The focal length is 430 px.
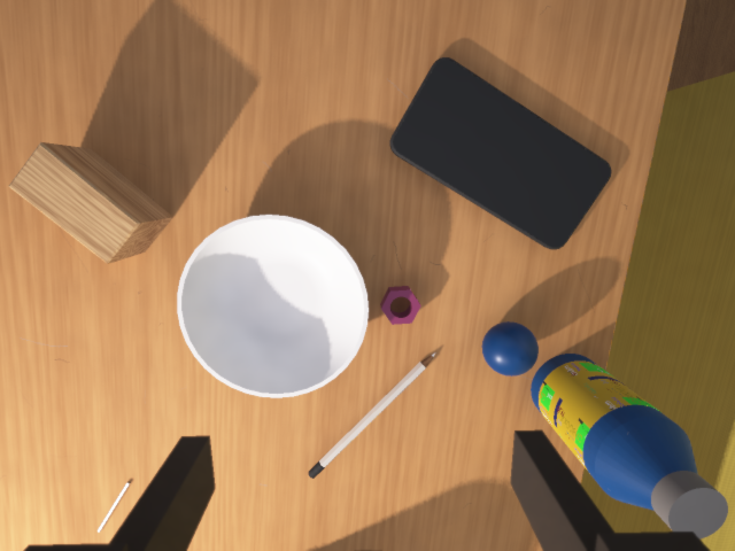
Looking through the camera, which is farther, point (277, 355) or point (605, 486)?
point (277, 355)

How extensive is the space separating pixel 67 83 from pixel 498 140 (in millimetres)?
298

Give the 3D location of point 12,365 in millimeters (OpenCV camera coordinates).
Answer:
(-275, 70, 332)

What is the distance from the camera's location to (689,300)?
57.9 cm

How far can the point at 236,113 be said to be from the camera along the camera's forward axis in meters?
0.298

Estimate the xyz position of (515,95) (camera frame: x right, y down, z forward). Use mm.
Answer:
(103, -126, 300)

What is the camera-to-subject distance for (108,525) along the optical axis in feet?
1.192

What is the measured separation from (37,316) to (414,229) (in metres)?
0.291

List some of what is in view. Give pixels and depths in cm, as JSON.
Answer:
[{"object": "phone", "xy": [498, 154], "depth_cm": 30.0}, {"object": "nut", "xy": [404, 315], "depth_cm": 32.2}, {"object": "block", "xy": [90, 201], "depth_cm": 25.8}, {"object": "ball", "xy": [510, 348], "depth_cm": 29.9}, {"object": "pencil", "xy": [370, 417], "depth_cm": 34.1}, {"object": "bowl", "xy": [272, 305], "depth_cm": 32.3}]

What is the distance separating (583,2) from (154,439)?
45.3cm

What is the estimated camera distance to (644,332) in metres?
0.660

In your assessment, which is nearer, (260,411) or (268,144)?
(268,144)

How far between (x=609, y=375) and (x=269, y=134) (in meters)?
0.295

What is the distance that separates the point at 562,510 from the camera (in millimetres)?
92

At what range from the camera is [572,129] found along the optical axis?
0.306m

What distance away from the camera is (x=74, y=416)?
342mm

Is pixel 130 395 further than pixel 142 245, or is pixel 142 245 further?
pixel 130 395

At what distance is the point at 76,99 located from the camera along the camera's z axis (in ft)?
0.962
